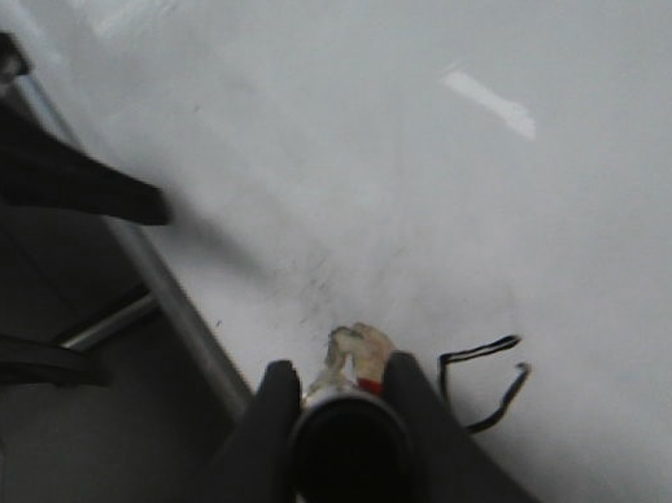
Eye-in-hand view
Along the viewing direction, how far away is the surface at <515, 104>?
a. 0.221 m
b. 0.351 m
a.

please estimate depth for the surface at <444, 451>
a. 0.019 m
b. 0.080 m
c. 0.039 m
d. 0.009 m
b.

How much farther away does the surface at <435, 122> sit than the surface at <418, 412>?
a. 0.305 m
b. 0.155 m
b.

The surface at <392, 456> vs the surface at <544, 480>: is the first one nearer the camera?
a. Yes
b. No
a.

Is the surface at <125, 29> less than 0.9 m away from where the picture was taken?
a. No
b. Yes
b.

